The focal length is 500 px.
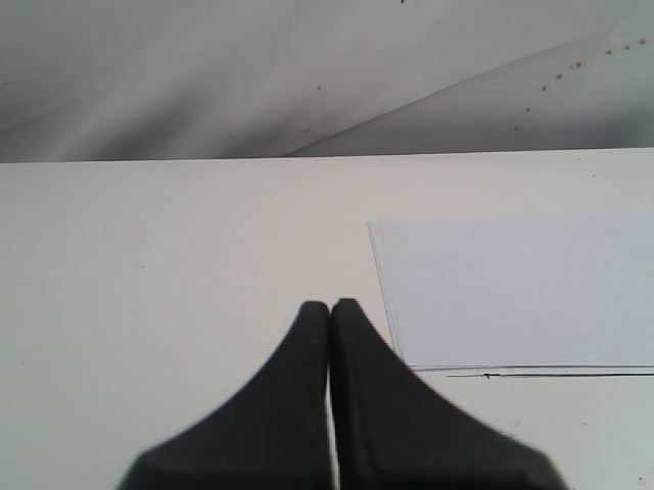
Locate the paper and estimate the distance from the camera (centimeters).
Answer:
[511,291], 44.7 centimeters

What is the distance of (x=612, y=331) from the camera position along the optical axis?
0.41m

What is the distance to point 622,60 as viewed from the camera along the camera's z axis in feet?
2.41

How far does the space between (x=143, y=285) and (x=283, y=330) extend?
143 millimetres

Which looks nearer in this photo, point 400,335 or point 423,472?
point 423,472

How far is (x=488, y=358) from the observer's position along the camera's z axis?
15.13 inches

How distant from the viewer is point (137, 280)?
1.525ft

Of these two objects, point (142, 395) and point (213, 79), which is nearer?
point (142, 395)

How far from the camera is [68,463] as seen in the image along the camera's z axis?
31.5cm

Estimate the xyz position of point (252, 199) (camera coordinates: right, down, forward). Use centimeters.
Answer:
(-8.5, -2.7, 58.9)

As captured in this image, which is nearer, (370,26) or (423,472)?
(423,472)

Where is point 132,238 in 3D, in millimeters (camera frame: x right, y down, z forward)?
(-199, 17, 523)

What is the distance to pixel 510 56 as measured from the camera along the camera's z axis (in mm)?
725

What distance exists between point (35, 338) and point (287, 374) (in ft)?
1.31

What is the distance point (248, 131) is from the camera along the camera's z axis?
2.570 ft

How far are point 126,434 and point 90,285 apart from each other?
17.3 centimetres

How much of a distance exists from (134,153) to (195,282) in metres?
0.42

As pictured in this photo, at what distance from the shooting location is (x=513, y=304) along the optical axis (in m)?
0.43
